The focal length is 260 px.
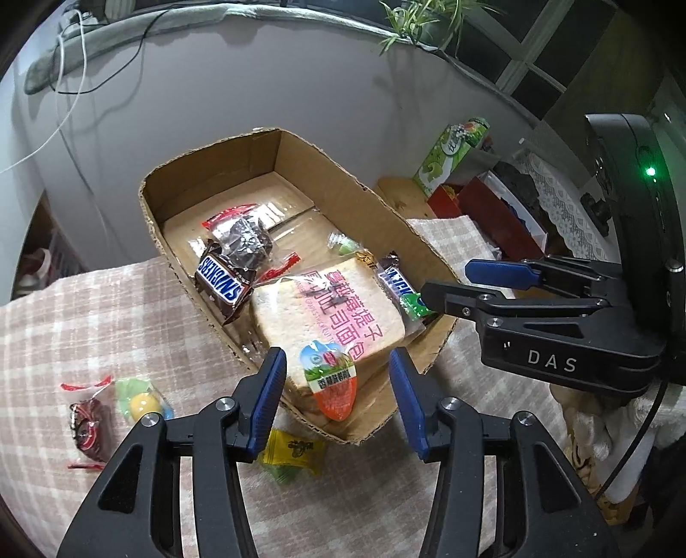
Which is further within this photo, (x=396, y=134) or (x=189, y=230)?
(x=396, y=134)

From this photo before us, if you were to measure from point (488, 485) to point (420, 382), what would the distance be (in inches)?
9.25

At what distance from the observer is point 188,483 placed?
126mm

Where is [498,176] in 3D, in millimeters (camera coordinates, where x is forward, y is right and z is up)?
(724, 547, 371)

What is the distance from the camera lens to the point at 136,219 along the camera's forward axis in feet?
1.74

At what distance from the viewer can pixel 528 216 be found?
68.8 cm

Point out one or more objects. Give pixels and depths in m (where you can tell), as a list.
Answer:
- wrapped dark cake (88, 425)
- yellow packet (296, 455): 0.154 m
- clear-wrapped dark cake (245, 241)
- open cardboard box (146, 193): 0.171 m
- pink-printed bread pack (335, 313): 0.183 m
- small green sweet (343, 245): 0.253 m

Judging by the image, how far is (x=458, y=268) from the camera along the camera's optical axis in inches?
12.39

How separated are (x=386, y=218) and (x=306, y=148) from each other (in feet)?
0.37

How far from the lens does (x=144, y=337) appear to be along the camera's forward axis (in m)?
0.17

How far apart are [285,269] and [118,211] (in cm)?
60.0

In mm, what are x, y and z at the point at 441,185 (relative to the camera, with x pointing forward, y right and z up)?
(730, 318, 307)

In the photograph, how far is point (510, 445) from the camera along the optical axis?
0.06 m

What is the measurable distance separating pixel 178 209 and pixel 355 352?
0.21 meters

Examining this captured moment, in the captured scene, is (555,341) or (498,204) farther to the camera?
(498,204)

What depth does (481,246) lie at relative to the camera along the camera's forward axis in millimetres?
352

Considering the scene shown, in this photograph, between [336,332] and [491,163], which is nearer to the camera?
[336,332]

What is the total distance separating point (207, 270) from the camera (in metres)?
0.17
